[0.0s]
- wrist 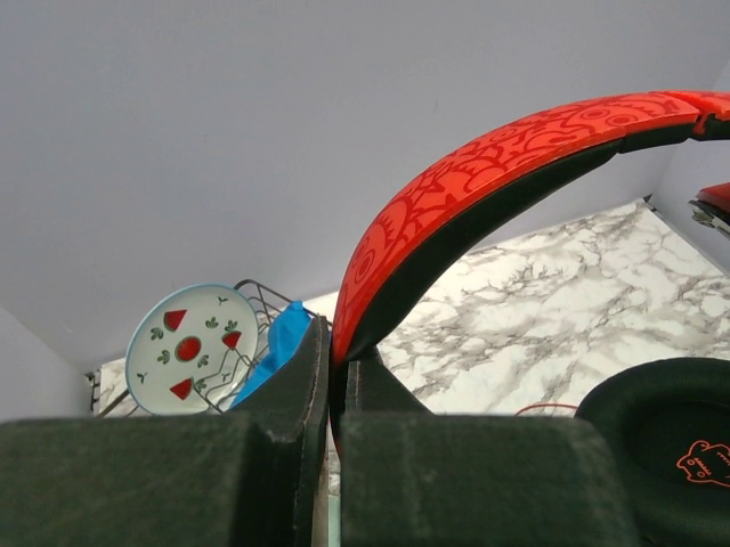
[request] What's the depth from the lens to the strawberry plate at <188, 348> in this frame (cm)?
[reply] 64.3 centimeters
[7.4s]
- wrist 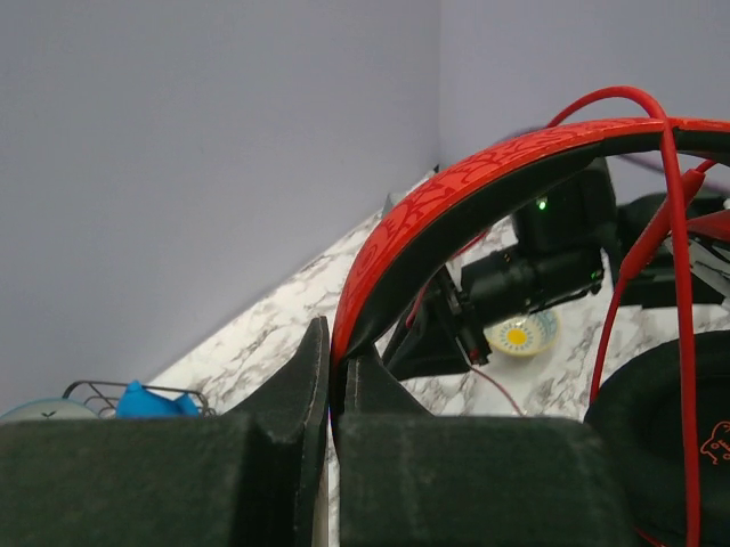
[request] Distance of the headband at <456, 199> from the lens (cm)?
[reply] 10.7 centimeters
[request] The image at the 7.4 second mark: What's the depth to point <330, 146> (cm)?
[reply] 81.7 centimeters
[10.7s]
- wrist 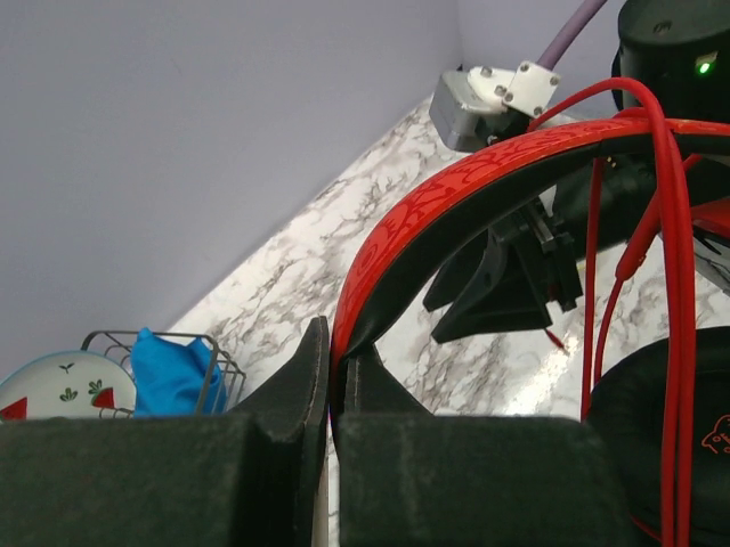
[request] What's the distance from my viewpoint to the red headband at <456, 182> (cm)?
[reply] 11.1 centimeters
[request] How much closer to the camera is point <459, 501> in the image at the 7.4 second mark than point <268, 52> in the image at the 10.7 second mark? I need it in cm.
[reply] 60.6 centimeters
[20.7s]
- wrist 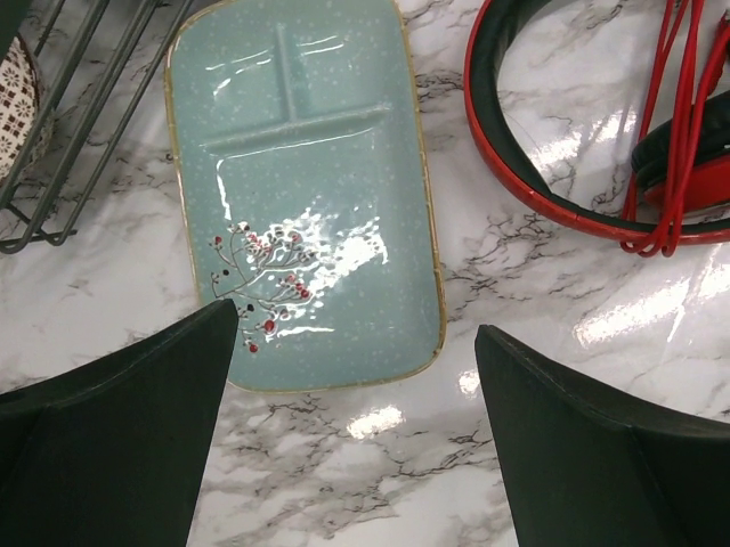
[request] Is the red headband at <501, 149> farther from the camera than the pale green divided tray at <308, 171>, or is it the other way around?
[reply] the pale green divided tray
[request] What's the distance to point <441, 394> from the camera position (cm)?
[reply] 26.3 centimeters
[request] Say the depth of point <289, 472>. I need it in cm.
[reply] 27.6 centimeters
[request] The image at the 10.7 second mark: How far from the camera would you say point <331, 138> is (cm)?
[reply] 80.6 centimeters
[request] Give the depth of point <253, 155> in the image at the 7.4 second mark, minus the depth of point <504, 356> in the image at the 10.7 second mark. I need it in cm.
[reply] 11.0 centimeters
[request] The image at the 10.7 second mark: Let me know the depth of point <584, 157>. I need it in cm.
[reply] 11.0 centimeters
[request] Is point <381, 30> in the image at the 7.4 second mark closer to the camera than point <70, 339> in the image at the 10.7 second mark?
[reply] no
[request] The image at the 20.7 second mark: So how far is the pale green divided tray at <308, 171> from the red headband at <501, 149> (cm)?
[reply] 10.7 centimeters
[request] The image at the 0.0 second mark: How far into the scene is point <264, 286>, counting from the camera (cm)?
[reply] 73.4 centimeters
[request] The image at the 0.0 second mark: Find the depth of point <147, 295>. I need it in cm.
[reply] 69.6 centimeters
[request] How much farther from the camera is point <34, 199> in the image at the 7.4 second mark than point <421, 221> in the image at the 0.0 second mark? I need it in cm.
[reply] 42.0 centimeters
